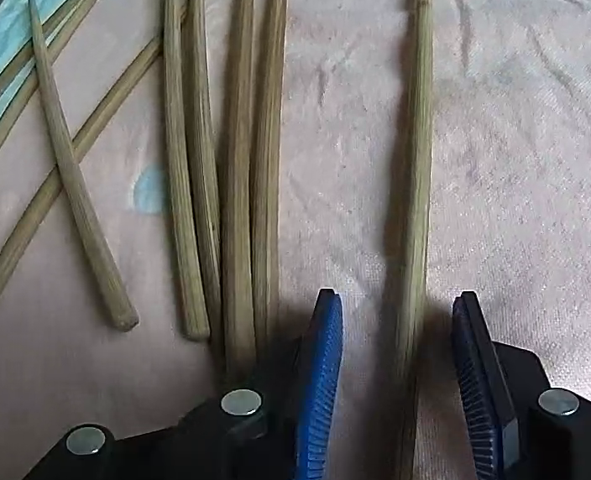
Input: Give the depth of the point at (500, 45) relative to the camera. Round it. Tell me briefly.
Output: 7 inches or so.
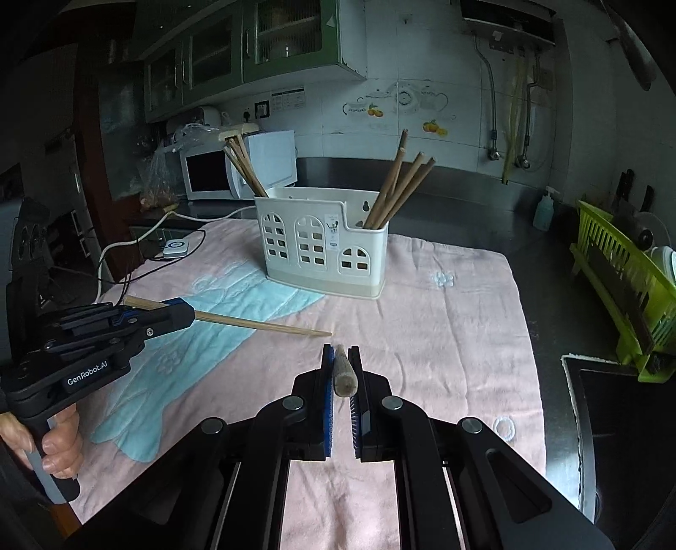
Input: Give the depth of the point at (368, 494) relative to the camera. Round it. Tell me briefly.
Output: 6 inches or so.
